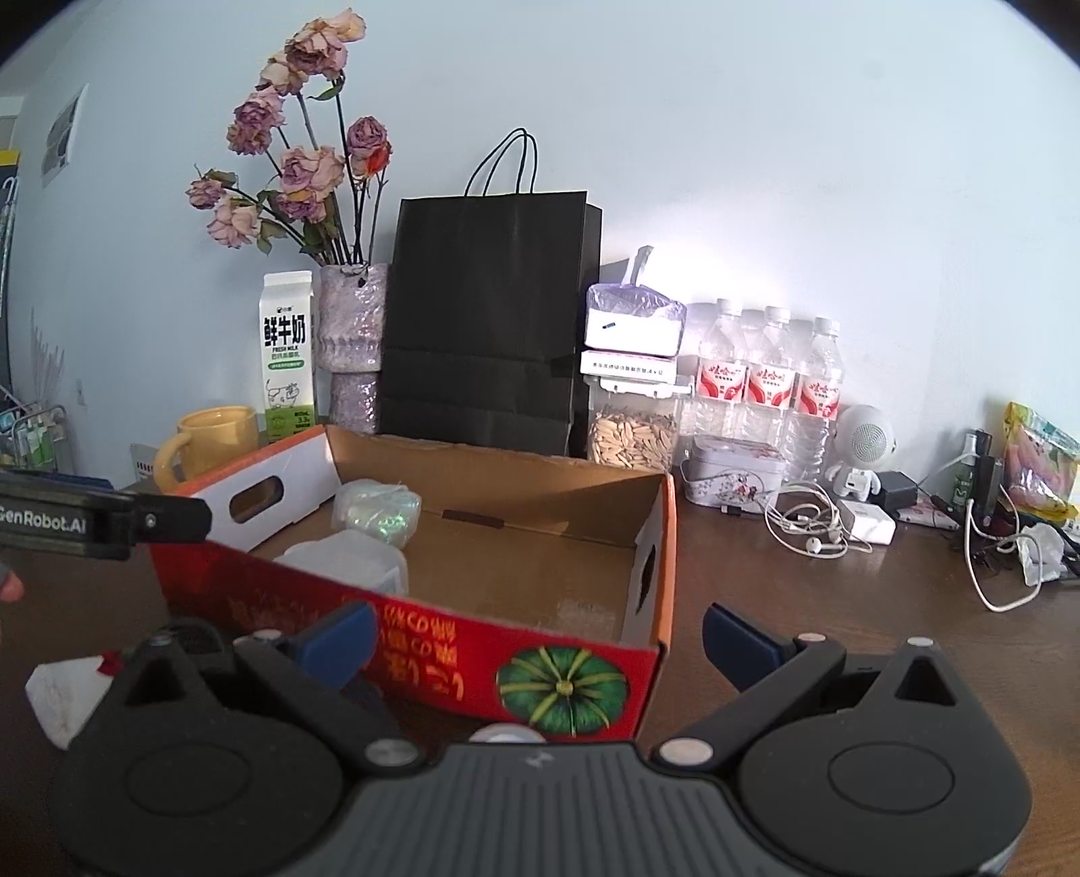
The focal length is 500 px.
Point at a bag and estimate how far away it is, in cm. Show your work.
Pixel: (376, 510)
Opposite edges: (336, 495), (417, 522)
Span in the image = sqrt((417 - 336)**2 + (522 - 495)**2) = 85 px
Actual span ~ 6.4 cm
Distance = focal length * actual span / span in the image = 500 * 6.4 / 85 = 37.6 cm
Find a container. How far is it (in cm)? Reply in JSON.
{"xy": [352, 557], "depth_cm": 30.0}
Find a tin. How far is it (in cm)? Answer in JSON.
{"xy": [736, 473], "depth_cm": 51.4}
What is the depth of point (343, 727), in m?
0.060
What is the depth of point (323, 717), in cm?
6.1
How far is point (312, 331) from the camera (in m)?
0.623
